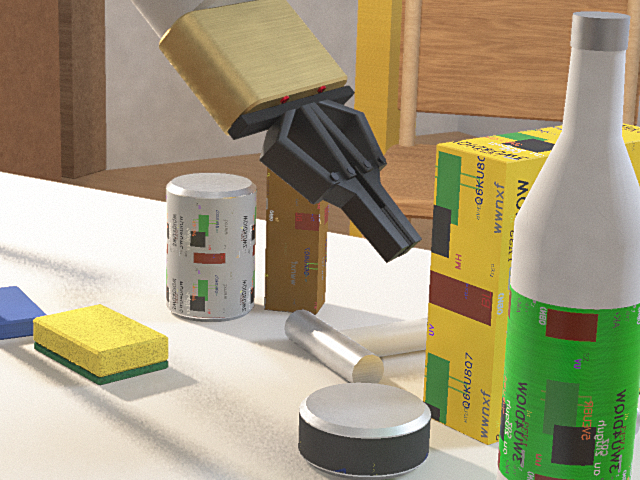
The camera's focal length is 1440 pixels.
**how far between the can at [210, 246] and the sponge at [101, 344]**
149 millimetres

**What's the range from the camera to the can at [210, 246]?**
1161 millimetres

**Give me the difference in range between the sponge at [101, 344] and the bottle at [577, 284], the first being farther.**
286 millimetres

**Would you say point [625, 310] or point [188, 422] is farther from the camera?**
point [188, 422]

